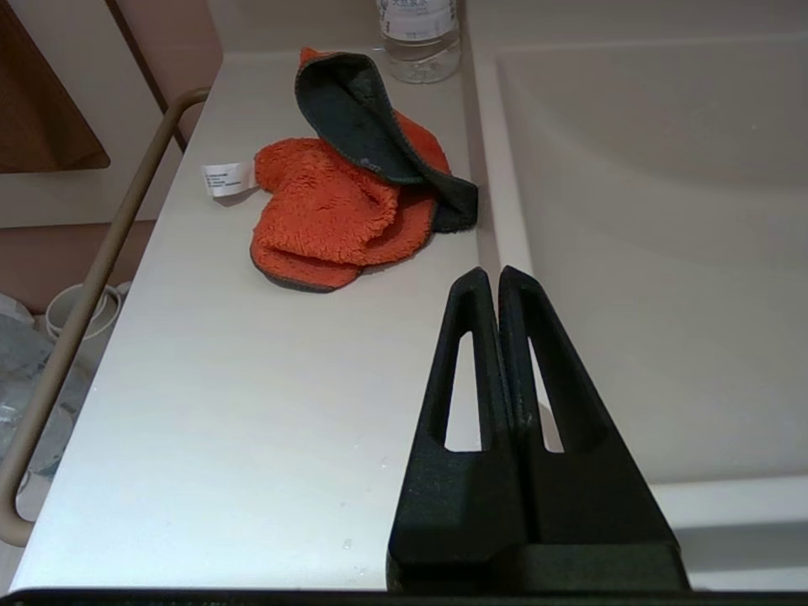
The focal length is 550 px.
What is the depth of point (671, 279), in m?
0.393
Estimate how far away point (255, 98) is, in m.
0.467
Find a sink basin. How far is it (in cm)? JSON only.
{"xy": [704, 148], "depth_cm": 44.3}
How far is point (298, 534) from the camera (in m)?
0.247
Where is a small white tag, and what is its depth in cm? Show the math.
Position in the image: (229, 178)
Edges: (204, 181), (254, 177)
Size in pixels = √((254 − 204)² + (181 − 177)²) = 50 px
Actual size ≈ 3.2 cm
Distance from the camera = focal length × actual size ÷ size in pixels = 550 × 3.2 ÷ 50 = 35.2 cm
